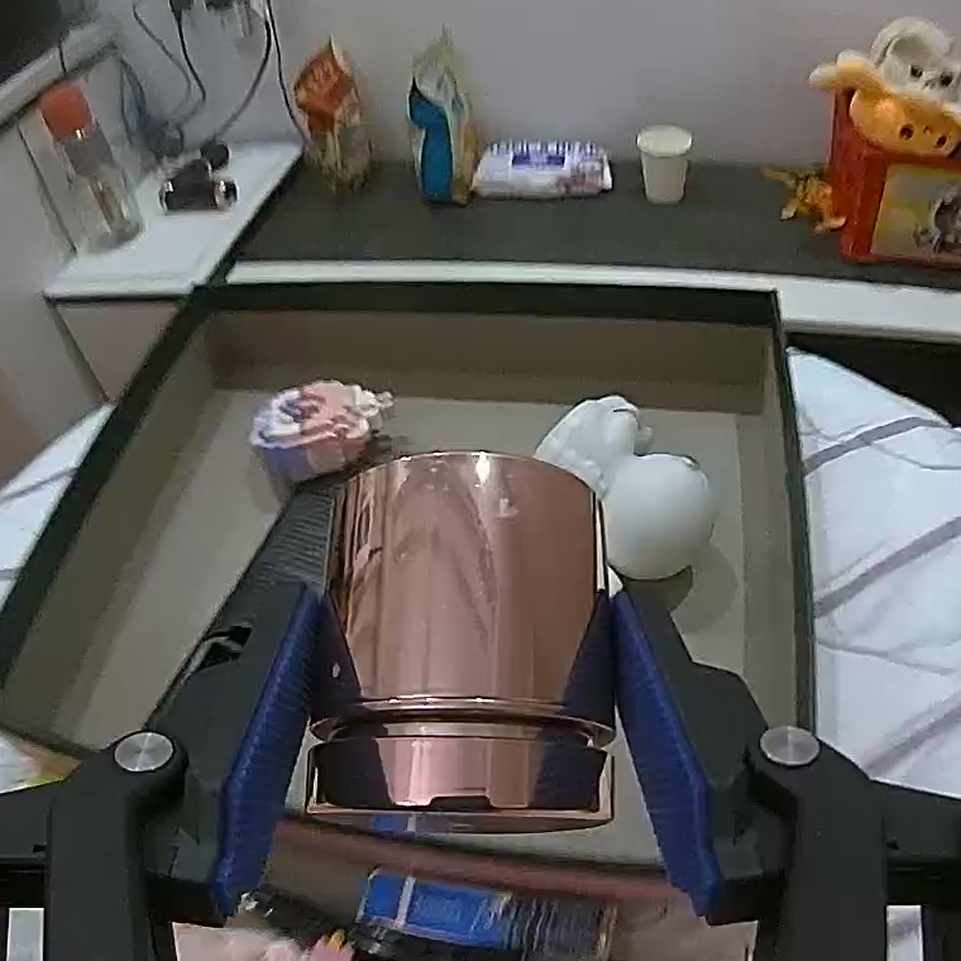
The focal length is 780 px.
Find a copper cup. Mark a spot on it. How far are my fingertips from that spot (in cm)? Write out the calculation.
Where the fingertips would meet: at (465, 624), depth ~ 12.9 cm
Copper cup: at (463, 663), depth ~ 9.6 cm
Ahead = object depth - fingertip depth = 9.6 - 12.9 = -3.3 cm
Right of the fingertips ~ -0.1 cm
Down from the fingertips ~ -0.4 cm
Distance = sqrt(ahead**2 + right**2 + down**2) = sqrt((-3.3)**2 + (-0.1)**2 + (-0.4)**2) = 3.3 cm
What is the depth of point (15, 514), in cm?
36.3
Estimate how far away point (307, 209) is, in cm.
114.9
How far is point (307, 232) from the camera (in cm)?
110.5
